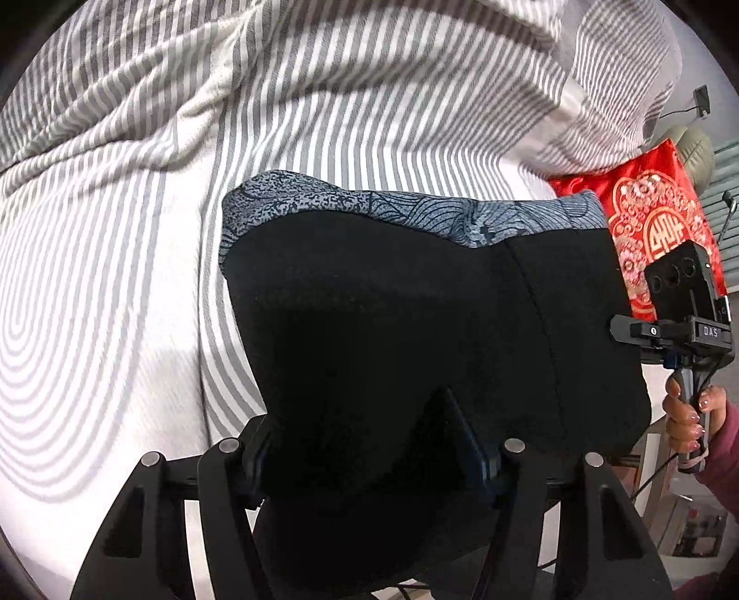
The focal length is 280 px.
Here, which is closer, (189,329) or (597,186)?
(189,329)

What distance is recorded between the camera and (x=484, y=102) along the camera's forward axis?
0.860 feet

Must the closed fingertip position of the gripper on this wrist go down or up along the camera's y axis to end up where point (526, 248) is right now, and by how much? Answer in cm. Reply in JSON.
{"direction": "up", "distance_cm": 7.8}

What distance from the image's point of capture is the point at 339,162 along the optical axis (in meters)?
0.264

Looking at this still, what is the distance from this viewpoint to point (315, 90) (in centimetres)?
23.0

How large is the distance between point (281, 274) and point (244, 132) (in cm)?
22.3

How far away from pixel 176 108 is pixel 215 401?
0.955 feet

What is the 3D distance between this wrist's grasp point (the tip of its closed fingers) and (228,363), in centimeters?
13.1

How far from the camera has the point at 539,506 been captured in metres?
0.046

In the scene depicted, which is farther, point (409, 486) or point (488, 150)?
point (488, 150)

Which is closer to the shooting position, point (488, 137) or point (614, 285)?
point (614, 285)

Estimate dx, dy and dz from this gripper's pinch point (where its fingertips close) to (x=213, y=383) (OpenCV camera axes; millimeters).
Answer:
(-122, 21, 65)

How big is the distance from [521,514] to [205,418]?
219mm

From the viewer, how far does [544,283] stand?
0.166 m

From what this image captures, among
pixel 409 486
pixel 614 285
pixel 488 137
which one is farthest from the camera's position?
pixel 488 137

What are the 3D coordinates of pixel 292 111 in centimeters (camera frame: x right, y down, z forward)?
(-8.1, -21.0, 23.8)

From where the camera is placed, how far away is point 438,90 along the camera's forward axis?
0.247 meters

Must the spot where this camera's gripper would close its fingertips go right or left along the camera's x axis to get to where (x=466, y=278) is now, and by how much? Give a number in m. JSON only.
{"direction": "right", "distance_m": 0.057}

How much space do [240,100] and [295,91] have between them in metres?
0.058

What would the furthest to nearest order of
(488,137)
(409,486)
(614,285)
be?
(488,137) > (614,285) > (409,486)

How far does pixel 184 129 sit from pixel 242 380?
0.837ft

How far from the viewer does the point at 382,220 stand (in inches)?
5.94

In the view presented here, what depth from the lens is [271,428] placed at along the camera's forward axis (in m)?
0.090

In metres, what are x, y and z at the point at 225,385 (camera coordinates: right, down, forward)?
(-0.112, 0.057, 0.197)

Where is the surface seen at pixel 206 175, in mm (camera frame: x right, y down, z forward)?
(-162, -136, 228)

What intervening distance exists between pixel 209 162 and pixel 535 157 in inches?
18.57

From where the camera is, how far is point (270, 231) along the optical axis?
12.5 centimetres
